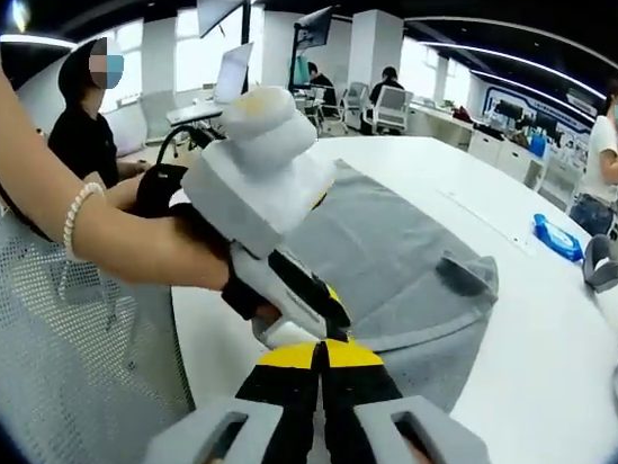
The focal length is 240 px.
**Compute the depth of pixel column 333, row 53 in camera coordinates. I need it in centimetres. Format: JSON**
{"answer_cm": 382.7}

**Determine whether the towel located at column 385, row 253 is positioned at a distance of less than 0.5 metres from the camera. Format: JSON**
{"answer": true}

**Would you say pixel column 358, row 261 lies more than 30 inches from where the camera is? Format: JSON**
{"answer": false}

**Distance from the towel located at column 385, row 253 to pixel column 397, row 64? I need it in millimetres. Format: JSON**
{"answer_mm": 5111}

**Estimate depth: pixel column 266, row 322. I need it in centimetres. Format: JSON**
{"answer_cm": 14.1}

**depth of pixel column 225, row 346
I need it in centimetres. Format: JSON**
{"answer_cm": 20.4}

